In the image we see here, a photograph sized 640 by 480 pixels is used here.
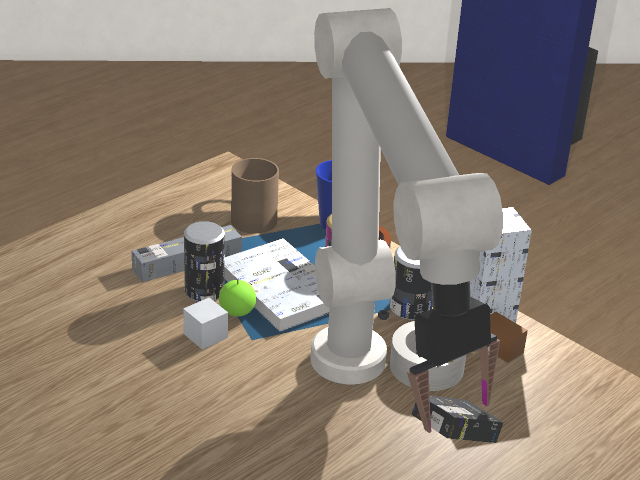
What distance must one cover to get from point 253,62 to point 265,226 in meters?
2.64

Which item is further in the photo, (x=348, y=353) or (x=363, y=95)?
(x=348, y=353)

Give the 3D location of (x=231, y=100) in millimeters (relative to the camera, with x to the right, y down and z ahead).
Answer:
(-324, -511, 4472)

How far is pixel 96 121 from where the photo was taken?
4.28 metres

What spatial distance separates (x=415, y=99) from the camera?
1.52 metres

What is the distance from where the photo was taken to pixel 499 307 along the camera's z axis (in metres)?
1.97

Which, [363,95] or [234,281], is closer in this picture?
[363,95]

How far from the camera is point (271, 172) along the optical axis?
2218 millimetres

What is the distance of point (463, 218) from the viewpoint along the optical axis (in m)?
1.34

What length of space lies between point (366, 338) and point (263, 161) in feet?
1.64

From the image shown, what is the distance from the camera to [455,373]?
185.8 cm

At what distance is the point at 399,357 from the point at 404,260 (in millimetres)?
178

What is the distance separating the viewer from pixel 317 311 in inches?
78.61

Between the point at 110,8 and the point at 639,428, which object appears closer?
the point at 639,428

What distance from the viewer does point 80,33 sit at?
182.51 inches

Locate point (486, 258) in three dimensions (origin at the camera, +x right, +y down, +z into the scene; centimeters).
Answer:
(26.0, 2.9, 190.4)

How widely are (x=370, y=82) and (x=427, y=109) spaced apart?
2971 mm
